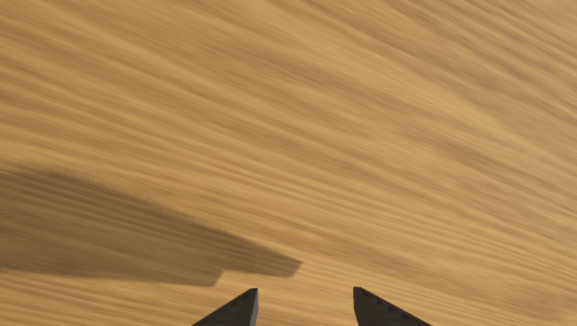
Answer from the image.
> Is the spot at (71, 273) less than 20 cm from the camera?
yes
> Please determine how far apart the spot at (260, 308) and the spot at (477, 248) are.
Best guess: 10.1 cm.
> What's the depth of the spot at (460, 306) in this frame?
Close to 16.3 cm.
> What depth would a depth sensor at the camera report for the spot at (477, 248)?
Its depth is about 15.0 cm.
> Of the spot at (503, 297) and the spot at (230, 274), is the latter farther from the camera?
no
